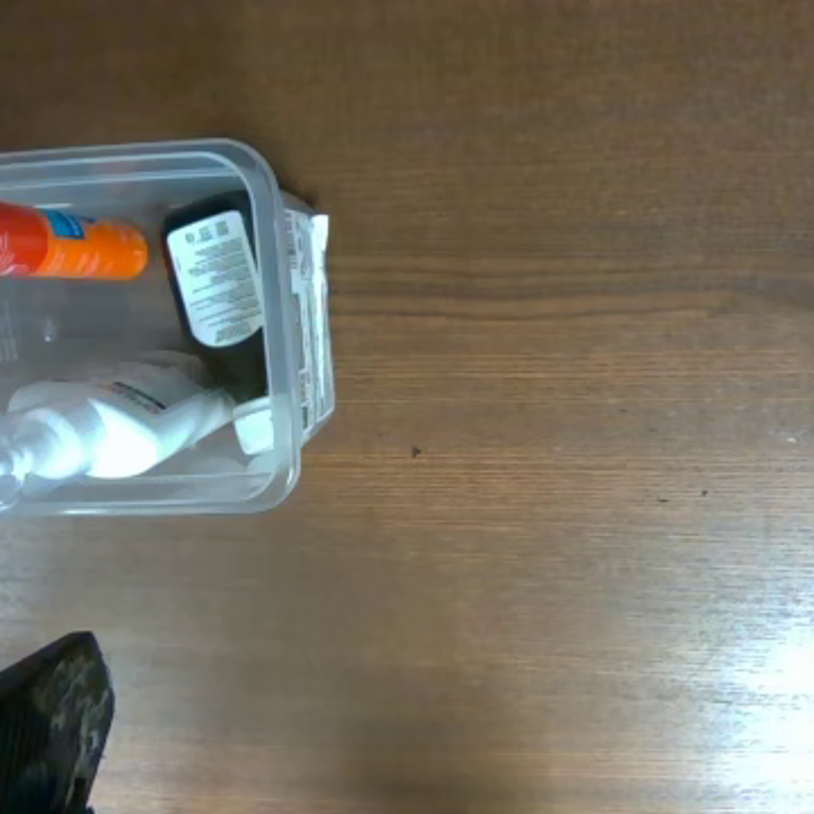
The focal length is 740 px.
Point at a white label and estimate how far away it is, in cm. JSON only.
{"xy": [215, 272], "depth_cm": 31.3}
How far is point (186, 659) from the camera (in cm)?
40.0
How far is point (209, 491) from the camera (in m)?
0.29
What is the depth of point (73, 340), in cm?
37.4
